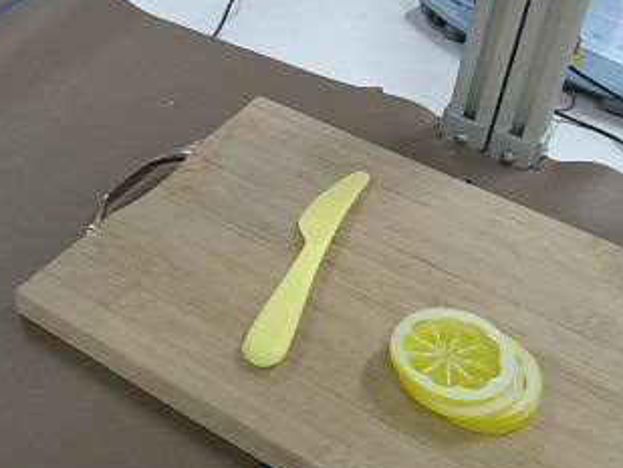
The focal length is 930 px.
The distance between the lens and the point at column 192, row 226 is 52.9 centimeters.
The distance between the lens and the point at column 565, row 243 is 55.8 centimeters.
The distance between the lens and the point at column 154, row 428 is 44.1 centimeters.
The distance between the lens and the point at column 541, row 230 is 56.4 centimeters.
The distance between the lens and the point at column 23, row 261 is 51.2 centimeters.
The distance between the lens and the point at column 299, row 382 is 45.5 centimeters.
